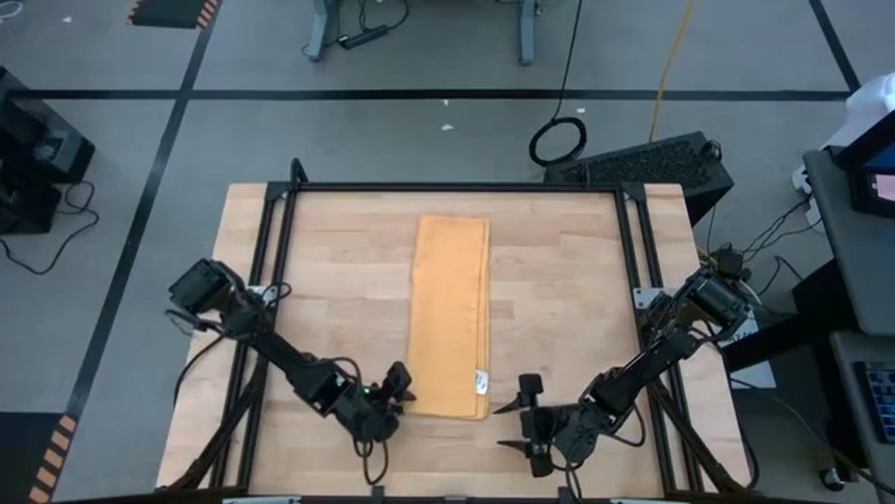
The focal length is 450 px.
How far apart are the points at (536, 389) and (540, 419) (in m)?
0.079
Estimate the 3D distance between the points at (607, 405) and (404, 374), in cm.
37.3
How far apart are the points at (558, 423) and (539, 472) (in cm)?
9.3
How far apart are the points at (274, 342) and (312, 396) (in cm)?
12.7
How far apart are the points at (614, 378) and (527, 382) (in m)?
0.171
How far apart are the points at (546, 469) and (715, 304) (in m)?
0.417
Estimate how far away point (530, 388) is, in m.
0.863
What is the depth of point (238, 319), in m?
0.660
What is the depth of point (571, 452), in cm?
73.5
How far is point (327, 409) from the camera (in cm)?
76.9
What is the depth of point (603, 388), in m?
0.775
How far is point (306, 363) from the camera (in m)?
0.749
